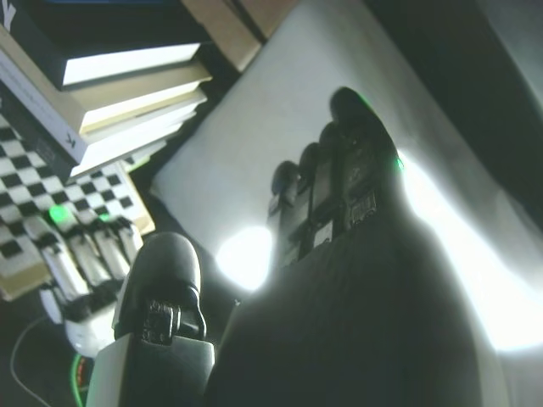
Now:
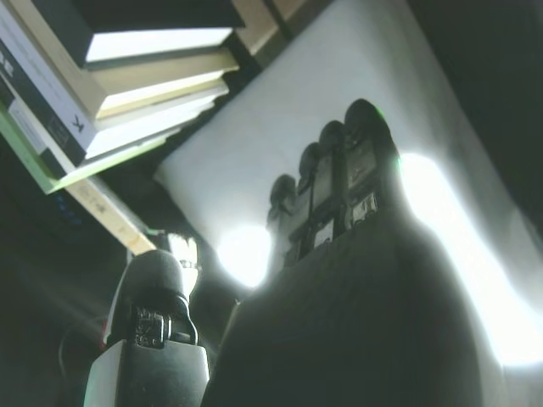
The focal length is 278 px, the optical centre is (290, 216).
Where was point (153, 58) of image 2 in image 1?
[128, 76]
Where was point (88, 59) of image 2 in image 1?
[65, 82]
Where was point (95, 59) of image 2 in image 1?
[71, 82]
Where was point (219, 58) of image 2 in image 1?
[192, 70]
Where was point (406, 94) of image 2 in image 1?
[374, 88]
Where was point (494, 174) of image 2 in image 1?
[475, 158]
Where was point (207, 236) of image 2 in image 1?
[205, 243]
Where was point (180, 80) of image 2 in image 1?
[154, 94]
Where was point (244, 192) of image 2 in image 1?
[235, 197]
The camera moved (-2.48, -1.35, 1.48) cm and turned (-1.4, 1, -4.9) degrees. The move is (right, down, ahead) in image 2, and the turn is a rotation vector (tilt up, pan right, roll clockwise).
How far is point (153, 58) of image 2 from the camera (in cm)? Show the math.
Same point in image 1: (128, 76)
Lens distortion: small
Corrected for the turn = (128, 76) rotated by (1.4, -1, 4.9) degrees = (132, 52)
Disparity in x = 132 - 153 = -21 px
Pixels from centre = 132 - 290 = -158 px
Depth = (focal length × move right - pixels from centre × move ahead) / disparity = (278 × (-2.48) - (-158) × 1.48) / (-21) = (-689.44 - (-233.84)) / (-21) = -455.6 / (-21) = 21.7 cm
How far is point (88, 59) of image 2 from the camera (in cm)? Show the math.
Same point in image 1: (65, 82)
Lens distortion: small
Corrected for the turn = (65, 82) rotated by (1.4, -1, 4.9) degrees = (67, 52)
Disparity in x = 67 - 88 = -21 px
Pixels from centre = 67 - 290 = -223 px
Depth = (focal length × move right - pixels from centre × move ahead) / disparity = (278 × (-2.48) - (-223) × 1.48) / (-21) = (-689.44 - (-330.04)) / (-21) = -359.4 / (-21) = 17.1 cm
